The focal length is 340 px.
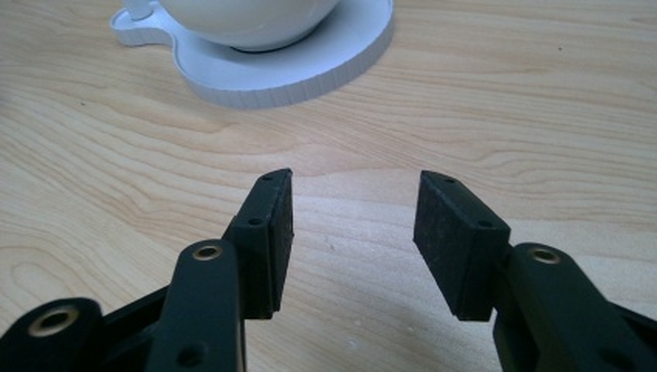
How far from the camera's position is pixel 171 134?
218 mm

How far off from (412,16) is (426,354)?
230mm

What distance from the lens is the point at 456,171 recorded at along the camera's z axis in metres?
0.165

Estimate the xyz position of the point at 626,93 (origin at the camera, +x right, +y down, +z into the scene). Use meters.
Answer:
(0.157, -0.048, 0.175)

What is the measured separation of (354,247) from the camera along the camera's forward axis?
0.495ft

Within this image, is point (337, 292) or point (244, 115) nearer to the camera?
point (337, 292)

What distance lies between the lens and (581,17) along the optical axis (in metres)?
0.217

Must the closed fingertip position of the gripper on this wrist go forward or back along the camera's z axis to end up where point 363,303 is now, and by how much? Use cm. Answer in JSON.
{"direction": "forward", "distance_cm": 2.4}

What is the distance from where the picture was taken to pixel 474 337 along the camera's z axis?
0.122m

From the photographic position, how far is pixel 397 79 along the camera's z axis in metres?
0.211

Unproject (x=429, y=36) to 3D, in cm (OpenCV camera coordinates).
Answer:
(7.1, -10.4, 23.3)

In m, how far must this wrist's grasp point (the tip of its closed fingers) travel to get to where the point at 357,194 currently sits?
0.055

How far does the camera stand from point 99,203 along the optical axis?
19.3cm

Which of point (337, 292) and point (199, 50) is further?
point (199, 50)

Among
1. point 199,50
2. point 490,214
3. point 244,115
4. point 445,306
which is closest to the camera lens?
point 490,214

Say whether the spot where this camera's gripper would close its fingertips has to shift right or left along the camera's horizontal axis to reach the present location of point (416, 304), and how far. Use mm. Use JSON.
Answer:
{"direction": "right", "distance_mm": 26}

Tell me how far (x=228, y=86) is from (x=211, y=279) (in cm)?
17.7

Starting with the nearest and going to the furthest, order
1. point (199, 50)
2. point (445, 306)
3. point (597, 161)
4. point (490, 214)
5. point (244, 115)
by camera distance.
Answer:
1. point (490, 214)
2. point (445, 306)
3. point (597, 161)
4. point (244, 115)
5. point (199, 50)

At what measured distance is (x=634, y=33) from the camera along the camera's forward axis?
0.659ft

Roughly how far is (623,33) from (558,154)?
11.0cm

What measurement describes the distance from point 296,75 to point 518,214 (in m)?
0.144

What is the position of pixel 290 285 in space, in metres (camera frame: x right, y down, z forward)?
(-0.016, 0.043, 0.145)

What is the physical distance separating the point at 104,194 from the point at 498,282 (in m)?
0.209

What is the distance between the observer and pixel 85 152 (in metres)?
0.223

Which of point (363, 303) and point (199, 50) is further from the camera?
point (199, 50)

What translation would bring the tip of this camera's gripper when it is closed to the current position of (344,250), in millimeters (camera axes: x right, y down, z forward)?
(-1, 22, 39)

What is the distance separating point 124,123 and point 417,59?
8.07 inches
